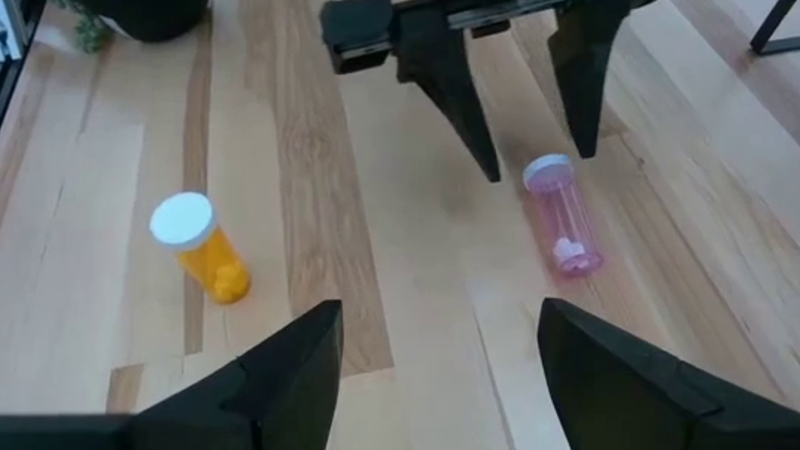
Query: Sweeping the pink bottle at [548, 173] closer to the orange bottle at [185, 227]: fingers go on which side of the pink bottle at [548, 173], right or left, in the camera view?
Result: Right.
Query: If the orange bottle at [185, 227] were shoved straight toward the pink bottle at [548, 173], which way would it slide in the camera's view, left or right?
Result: Right.
